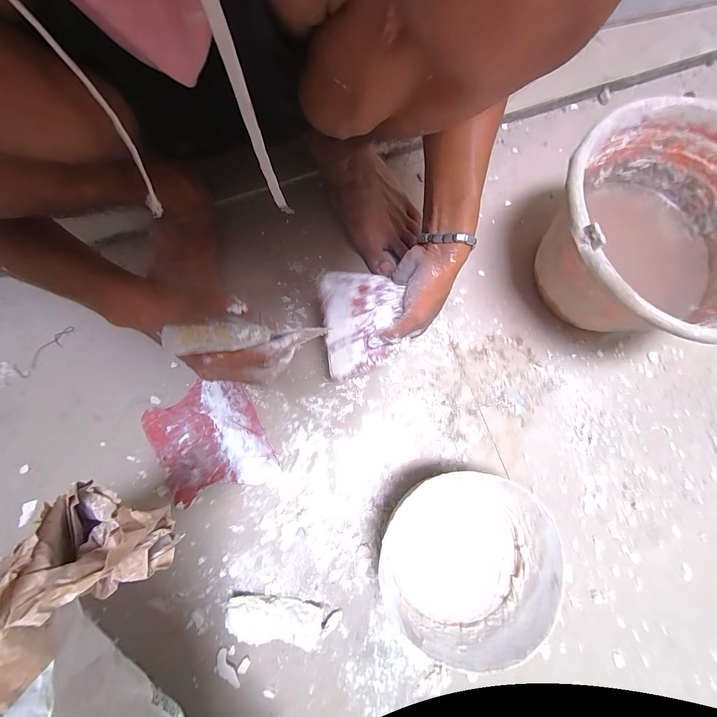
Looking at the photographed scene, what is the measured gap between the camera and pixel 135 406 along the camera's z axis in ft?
1.399

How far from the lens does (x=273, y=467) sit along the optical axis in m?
0.408

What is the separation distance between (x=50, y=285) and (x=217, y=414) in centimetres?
21.3

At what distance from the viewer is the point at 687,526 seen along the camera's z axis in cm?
40.8

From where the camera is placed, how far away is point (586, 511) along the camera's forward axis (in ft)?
1.339

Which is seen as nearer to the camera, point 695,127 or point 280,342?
point 280,342

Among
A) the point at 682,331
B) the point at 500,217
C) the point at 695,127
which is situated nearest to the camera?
the point at 682,331

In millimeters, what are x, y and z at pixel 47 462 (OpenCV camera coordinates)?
(-390, 130, 403)

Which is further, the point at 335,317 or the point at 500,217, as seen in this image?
the point at 500,217

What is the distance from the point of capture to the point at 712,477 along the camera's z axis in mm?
422

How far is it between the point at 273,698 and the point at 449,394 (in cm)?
40.6

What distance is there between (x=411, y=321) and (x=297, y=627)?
0.361 m

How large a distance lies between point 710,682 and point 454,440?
394mm

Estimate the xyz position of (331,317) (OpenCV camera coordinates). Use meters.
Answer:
(-0.030, -0.045, 0.354)

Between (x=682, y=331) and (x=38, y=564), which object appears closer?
(x=38, y=564)

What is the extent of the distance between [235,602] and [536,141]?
76.1cm

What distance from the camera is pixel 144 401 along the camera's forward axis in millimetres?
429

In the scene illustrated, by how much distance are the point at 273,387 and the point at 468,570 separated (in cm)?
33.3

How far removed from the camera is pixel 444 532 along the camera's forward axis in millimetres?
397

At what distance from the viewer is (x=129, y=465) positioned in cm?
40.6

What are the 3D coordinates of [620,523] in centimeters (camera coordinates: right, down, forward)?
(33.3, 21.0, 40.8)

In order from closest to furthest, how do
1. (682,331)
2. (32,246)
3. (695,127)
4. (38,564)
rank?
(38,564), (32,246), (682,331), (695,127)

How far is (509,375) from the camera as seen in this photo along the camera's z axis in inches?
17.29
